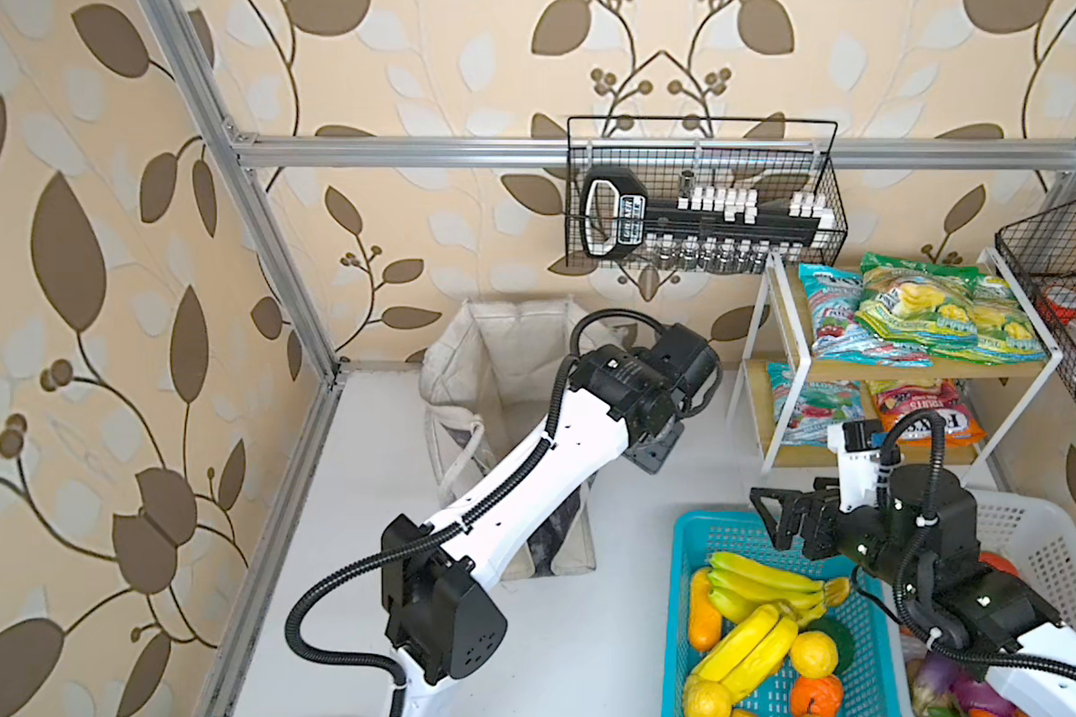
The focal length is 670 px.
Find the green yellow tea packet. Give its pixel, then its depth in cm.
(904, 300), 75.6 cm
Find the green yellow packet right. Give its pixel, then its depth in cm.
(1005, 331), 76.2 cm
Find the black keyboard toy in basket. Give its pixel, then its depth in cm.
(709, 223), 84.5 cm
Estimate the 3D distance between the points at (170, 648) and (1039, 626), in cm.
95.4
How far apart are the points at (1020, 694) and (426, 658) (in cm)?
46.7
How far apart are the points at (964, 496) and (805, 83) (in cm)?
60.7
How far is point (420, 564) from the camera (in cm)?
55.4
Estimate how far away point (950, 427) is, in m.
0.91
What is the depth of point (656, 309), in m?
1.17
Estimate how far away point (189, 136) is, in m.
0.88
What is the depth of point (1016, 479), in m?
1.13
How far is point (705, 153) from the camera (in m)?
0.92
